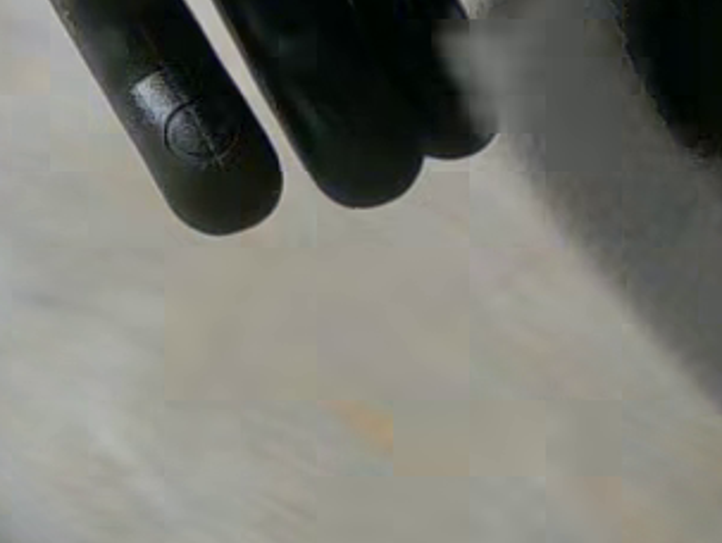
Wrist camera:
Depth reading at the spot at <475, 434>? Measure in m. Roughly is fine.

0.52

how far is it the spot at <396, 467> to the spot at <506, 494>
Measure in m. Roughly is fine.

0.06

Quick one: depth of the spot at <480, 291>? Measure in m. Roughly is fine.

0.54

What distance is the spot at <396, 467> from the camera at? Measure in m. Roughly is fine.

0.54

